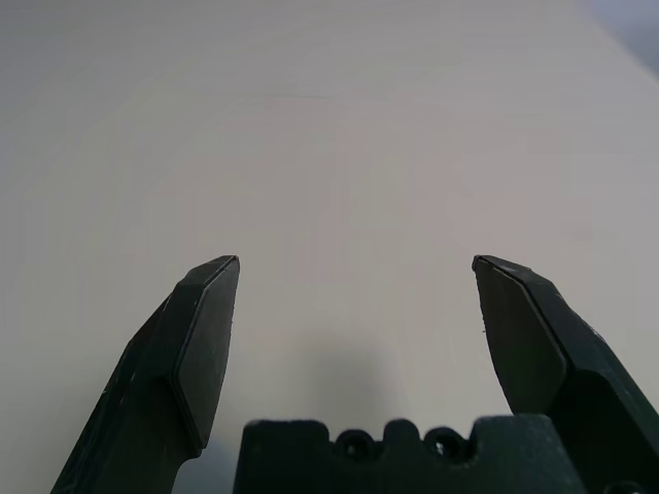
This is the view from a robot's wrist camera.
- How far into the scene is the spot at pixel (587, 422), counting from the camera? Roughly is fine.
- 8 cm
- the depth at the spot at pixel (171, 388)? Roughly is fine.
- 8 cm
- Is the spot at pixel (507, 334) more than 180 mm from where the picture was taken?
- No
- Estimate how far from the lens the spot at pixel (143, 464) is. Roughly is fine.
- 7 cm
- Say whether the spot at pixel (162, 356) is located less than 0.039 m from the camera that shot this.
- No
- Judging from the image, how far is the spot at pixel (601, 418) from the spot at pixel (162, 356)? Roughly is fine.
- 8 cm
